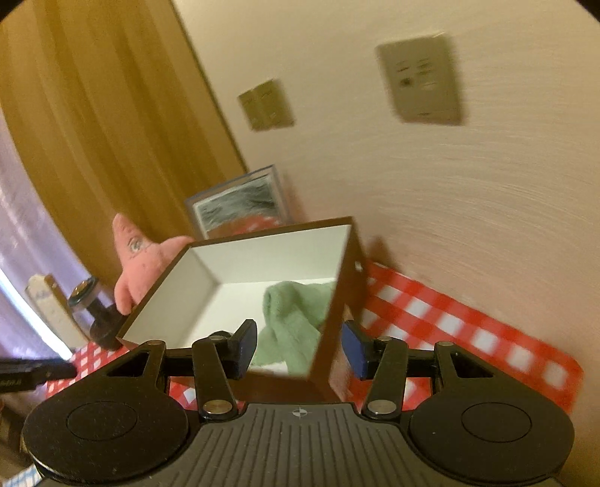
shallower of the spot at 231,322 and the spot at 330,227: the spot at 330,227
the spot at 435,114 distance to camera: 22.4 centimeters
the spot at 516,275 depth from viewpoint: 24.2 centimeters
